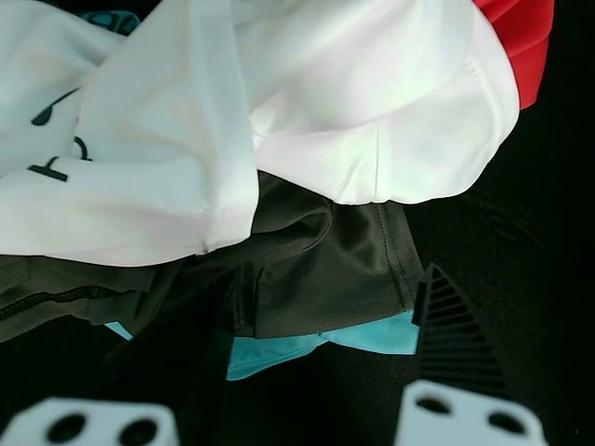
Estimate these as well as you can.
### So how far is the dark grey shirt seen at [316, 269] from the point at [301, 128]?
distance from the dark grey shirt seen at [316, 269] to the point at [301, 128] is roughly 11.3 cm

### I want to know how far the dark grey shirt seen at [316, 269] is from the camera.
In this image, the depth of the dark grey shirt seen at [316, 269] is roughly 26.1 cm.

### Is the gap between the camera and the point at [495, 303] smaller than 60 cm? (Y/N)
Y.

